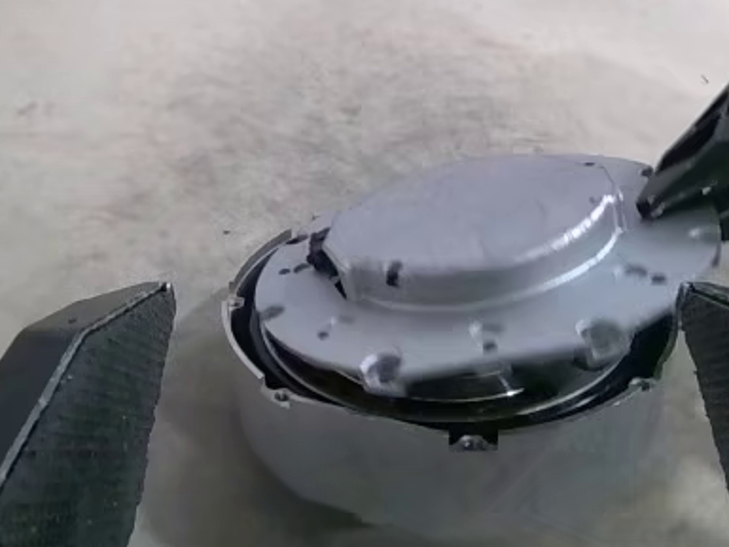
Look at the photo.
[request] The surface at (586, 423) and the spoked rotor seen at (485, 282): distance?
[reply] The surface at (586, 423) and the spoked rotor seen at (485, 282) sit about 1.1 in from each other.
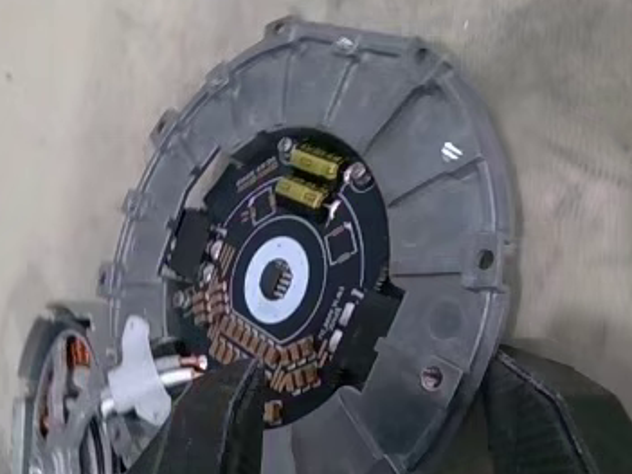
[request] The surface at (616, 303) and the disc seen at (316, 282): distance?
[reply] The surface at (616, 303) and the disc seen at (316, 282) sit about 1.9 in from each other.
